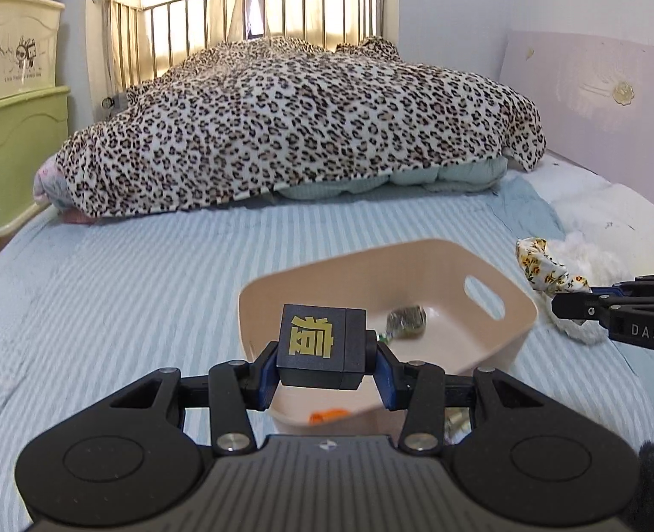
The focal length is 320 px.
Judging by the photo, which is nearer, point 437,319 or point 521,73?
point 437,319

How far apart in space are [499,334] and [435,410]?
13.41 inches

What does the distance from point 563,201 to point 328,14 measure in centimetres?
172.1

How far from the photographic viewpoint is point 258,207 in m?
0.768

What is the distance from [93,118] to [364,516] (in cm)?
168.9

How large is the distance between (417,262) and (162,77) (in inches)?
57.88

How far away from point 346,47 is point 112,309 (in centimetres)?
151.1

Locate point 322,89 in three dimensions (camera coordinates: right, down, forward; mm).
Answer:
(-10, -425, 687)

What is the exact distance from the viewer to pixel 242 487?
46 millimetres

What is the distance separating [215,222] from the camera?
0.712 m

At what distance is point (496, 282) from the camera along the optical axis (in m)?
0.352

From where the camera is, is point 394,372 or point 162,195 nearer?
point 394,372

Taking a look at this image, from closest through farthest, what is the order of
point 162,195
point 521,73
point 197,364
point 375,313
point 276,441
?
point 276,441 < point 197,364 < point 375,313 < point 162,195 < point 521,73

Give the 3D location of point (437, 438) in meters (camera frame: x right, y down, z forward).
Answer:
(0.024, 0.038, 0.059)

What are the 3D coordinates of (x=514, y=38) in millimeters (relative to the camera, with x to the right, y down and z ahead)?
(905, -1110, 1049)

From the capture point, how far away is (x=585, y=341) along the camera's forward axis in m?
0.367

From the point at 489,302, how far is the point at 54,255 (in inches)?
37.41

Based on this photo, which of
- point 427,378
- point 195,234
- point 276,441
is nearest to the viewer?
point 276,441

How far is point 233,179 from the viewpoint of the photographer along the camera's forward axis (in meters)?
0.730

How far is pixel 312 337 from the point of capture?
0.134m

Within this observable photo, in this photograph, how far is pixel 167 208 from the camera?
29.41 inches

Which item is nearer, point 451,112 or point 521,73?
point 451,112

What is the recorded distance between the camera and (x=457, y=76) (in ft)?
2.319
